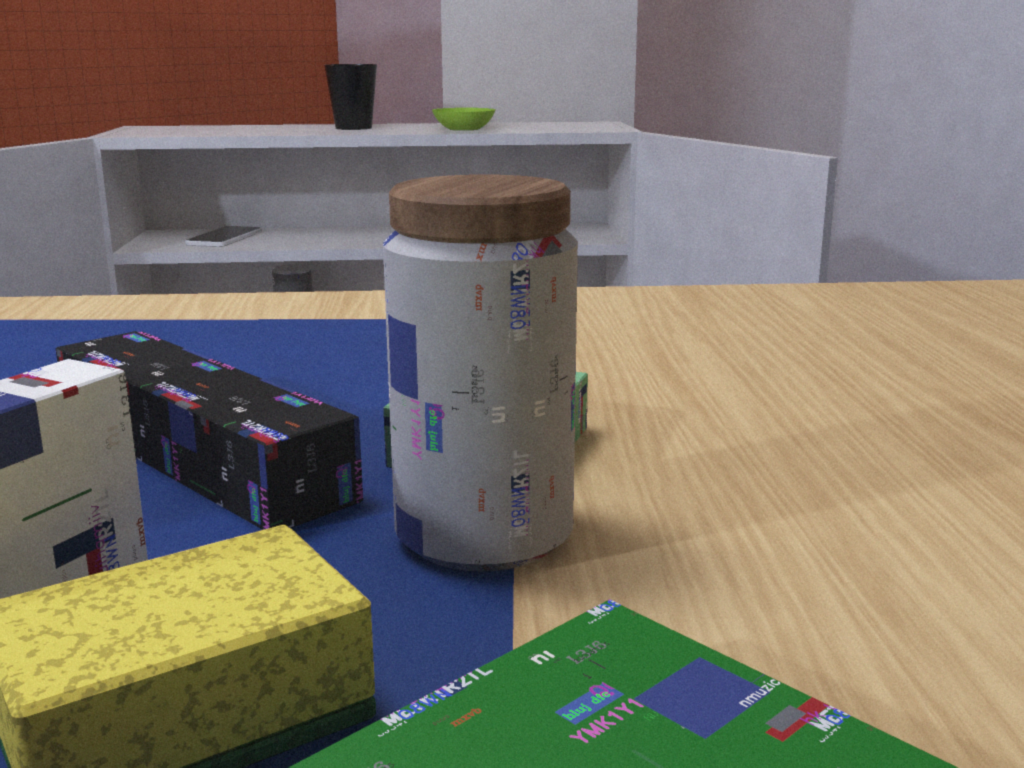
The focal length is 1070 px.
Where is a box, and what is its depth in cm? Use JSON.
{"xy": [232, 432], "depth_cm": 42.3}
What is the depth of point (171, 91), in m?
3.560
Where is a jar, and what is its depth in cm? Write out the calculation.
Position in the image: (481, 367)
Edge pixels: (388, 373), (575, 373)
Apparent size = 575 - 388 = 187 px
Real size ≈ 6.7 cm
Depth = focal length · real size / apparent size = 1070 · 6.7 / 187 = 38.3 cm
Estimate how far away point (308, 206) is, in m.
1.883
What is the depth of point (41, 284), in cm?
155.6
